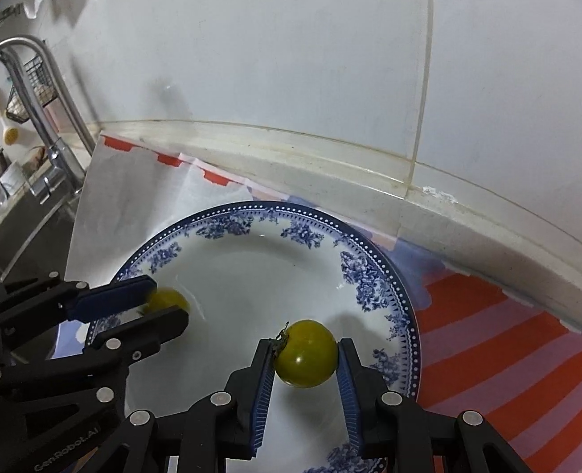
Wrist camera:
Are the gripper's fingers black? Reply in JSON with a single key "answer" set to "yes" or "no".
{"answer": "yes"}

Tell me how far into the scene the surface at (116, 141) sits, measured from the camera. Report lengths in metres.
0.182 metres

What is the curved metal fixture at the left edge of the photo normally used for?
It is a faucet, which is normally used to supply running water at a sink.

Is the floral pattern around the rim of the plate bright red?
No, the floral pattern on the plate's rim is blue.

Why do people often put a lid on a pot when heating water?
A lid traps heat and steam, so the water boils faster.

